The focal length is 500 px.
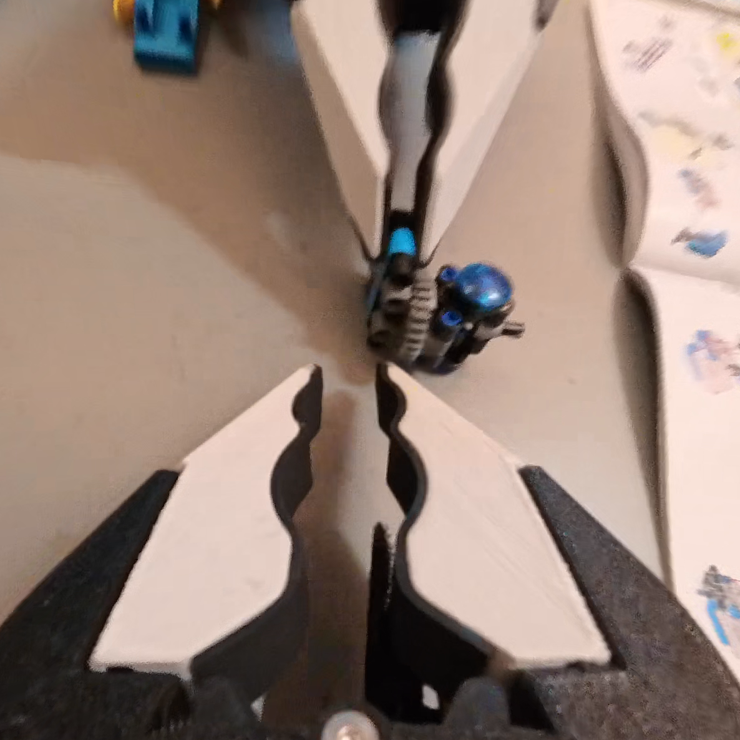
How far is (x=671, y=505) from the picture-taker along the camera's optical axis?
6.61 inches

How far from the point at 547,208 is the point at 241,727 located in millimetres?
222

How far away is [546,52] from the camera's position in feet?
0.89

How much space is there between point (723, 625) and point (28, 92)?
307 mm

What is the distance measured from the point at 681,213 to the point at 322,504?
0.598 feet

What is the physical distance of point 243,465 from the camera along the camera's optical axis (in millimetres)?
94

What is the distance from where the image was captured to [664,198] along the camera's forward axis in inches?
8.33

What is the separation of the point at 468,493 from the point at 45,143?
198 mm

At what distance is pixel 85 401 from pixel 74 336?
0.91 inches

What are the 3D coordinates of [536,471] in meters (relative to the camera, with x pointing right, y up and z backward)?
(0.031, -0.020, -0.094)

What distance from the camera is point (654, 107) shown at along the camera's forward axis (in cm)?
25.4

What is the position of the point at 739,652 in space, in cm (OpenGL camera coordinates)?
(11.5, -8.9, -15.2)

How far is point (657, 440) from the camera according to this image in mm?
178

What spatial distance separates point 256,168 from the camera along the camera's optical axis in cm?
20.3

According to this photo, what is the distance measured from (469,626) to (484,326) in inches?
4.25

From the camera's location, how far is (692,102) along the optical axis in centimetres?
26.4

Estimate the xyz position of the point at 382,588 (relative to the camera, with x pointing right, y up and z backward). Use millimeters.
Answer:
(3, -65, -142)

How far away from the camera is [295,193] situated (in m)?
0.20
